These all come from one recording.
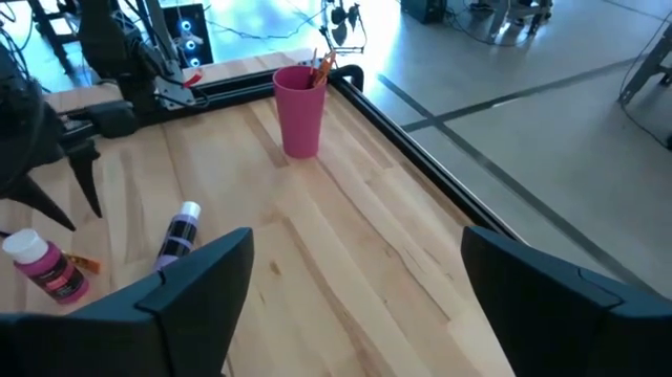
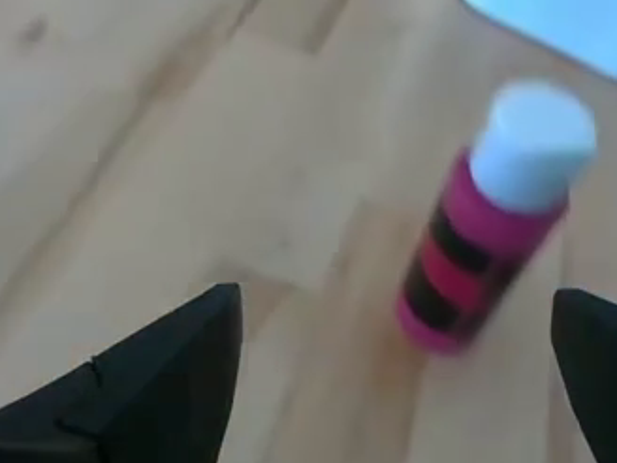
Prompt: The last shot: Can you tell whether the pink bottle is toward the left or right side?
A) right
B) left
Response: A

